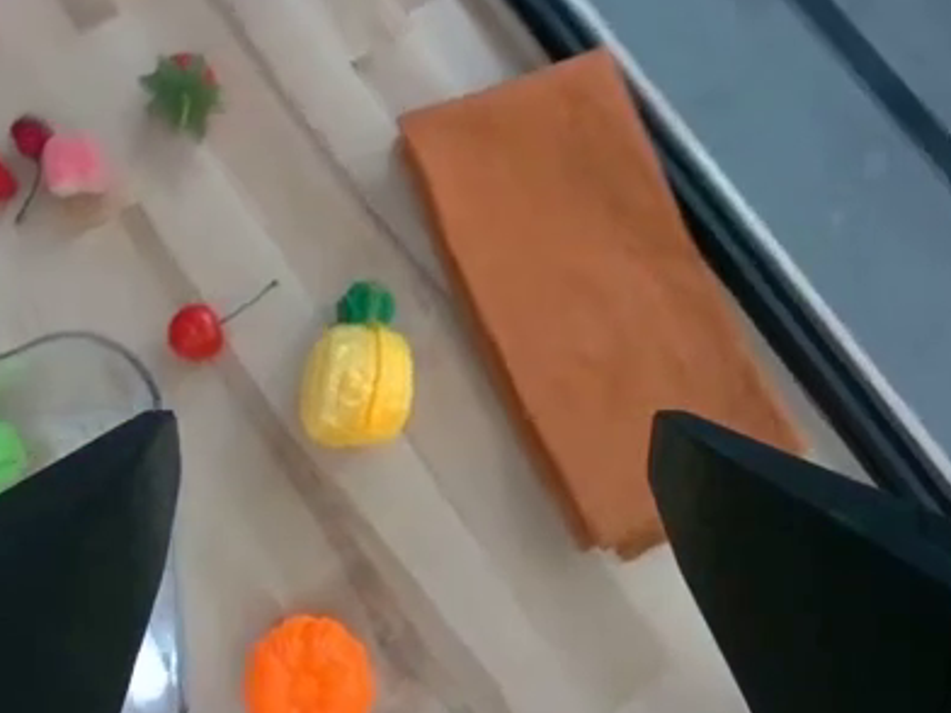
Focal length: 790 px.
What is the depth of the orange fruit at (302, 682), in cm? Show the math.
Actual size ~ 4.9 cm
Endpoints: (246, 682), (372, 682)
Size in the image = 372 - 246 = 126 px
Depth = focal length * actual size / size in the image = 790 * 4.9 / 126 = 30.7 cm
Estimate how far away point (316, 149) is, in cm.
40.5
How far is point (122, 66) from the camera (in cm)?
40.4
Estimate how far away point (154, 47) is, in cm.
40.9
